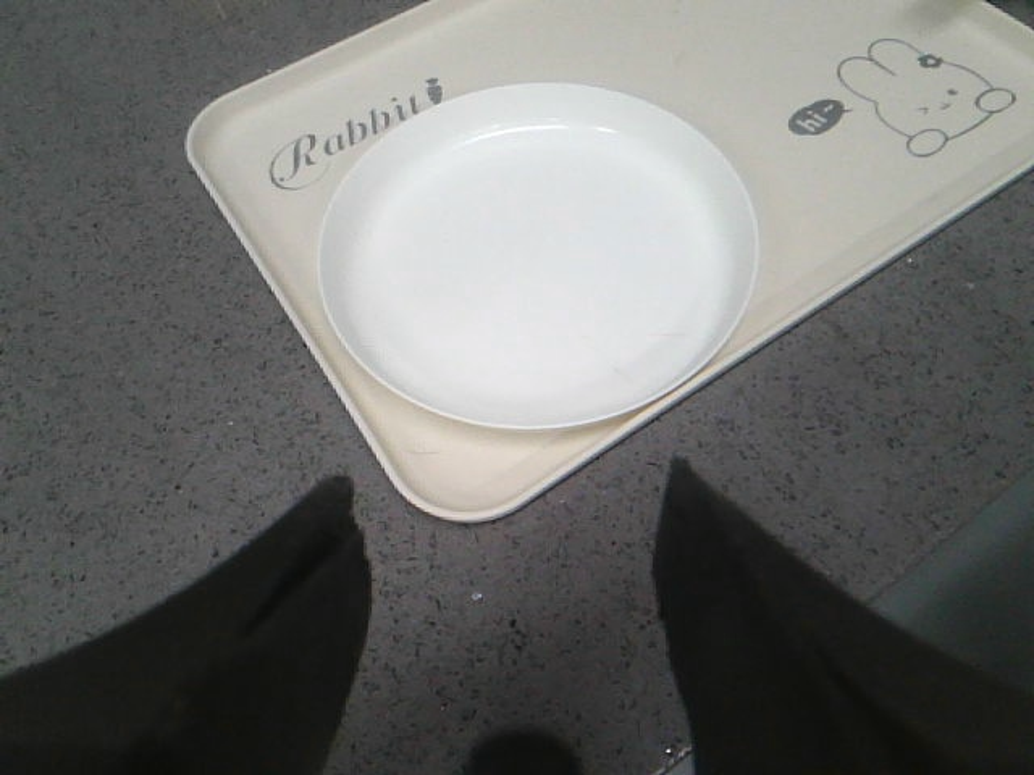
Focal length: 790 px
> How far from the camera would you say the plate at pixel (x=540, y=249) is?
352 millimeters
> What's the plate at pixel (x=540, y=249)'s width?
182 millimeters
